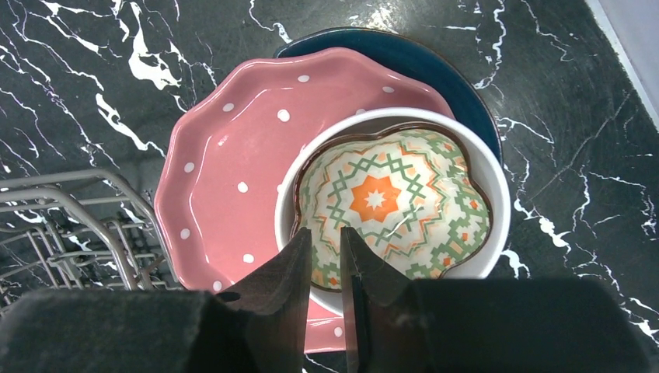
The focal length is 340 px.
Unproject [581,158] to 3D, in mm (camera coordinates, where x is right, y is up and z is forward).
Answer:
(165, 21, 218)

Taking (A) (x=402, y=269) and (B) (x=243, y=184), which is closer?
(A) (x=402, y=269)

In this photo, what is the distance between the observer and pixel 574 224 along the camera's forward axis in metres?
0.235

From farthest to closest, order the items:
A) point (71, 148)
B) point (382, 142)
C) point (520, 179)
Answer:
1. point (71, 148)
2. point (520, 179)
3. point (382, 142)

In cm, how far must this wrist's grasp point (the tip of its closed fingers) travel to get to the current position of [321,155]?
3.9

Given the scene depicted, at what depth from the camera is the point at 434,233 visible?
0.587 feet

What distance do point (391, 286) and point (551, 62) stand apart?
197 mm

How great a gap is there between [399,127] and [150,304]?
13.9 centimetres

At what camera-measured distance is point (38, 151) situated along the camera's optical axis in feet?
0.906

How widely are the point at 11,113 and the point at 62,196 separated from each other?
0.551ft

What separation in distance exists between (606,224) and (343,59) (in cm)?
21.6

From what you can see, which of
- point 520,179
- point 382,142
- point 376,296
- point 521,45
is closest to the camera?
point 376,296

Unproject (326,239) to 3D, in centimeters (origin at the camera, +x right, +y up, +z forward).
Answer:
(-0.2, -2.7, 18.4)

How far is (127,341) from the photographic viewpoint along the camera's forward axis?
3.0 centimetres

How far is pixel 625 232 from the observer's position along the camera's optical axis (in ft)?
0.762

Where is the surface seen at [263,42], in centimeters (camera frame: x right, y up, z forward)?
(-4.4, 9.7, 22.0)

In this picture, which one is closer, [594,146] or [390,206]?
[390,206]

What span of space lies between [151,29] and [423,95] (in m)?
0.188

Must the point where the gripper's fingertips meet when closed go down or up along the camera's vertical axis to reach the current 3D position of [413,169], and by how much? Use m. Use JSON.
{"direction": "up", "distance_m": 0.028}

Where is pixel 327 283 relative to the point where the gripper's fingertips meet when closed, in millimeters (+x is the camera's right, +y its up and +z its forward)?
(7, -31, 26)

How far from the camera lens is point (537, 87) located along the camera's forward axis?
0.207m

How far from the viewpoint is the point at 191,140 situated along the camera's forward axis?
0.620 feet

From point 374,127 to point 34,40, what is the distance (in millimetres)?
261

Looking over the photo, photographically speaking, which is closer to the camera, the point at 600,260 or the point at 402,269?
the point at 402,269

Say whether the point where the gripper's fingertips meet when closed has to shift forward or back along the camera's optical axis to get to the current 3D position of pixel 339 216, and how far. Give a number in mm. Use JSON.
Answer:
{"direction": "forward", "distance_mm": 37}

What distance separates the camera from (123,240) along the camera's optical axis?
29.2 cm

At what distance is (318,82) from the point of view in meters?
0.181
